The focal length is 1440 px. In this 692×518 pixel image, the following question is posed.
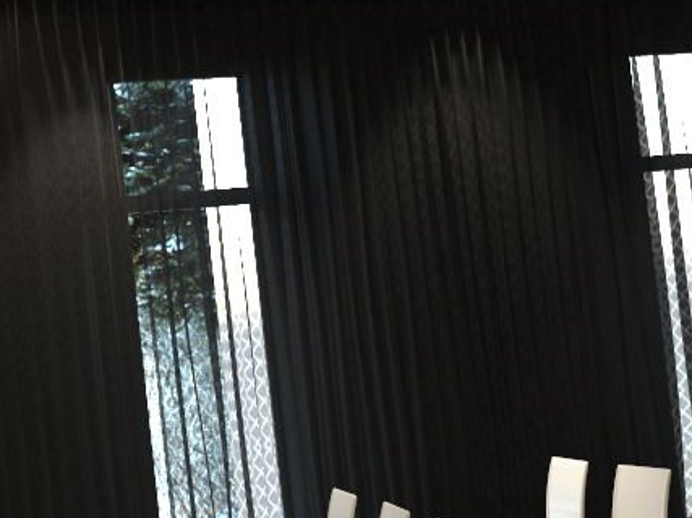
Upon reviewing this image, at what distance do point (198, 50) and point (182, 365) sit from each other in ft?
5.70

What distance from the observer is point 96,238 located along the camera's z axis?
7834 mm

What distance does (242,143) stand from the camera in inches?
317

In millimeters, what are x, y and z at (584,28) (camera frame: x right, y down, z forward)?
(1446, -1401, 8675)

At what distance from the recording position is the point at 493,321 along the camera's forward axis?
27.4ft

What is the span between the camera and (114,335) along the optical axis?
25.5 feet

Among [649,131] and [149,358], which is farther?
[649,131]

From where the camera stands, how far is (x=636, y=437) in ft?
28.0

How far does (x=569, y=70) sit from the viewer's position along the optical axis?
28.6ft

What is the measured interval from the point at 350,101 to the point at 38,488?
2742mm

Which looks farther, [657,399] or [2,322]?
[657,399]

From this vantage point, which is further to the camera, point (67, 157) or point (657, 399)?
point (657, 399)

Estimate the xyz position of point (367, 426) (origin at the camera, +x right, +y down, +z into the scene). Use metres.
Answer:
(0.12, 0.94, 8.09)

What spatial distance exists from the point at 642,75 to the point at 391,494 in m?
3.01

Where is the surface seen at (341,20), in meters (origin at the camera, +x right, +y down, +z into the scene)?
(-0.03, -1.37, 8.25)

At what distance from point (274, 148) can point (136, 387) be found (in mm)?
1555

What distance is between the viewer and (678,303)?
8646mm

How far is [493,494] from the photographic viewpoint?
8283 millimetres

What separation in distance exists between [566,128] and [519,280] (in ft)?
3.22

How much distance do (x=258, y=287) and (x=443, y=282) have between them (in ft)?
3.55

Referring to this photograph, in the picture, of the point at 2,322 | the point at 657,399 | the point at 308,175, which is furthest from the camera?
the point at 657,399

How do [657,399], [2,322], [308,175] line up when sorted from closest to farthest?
1. [2,322]
2. [308,175]
3. [657,399]

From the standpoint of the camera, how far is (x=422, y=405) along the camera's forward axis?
816 cm
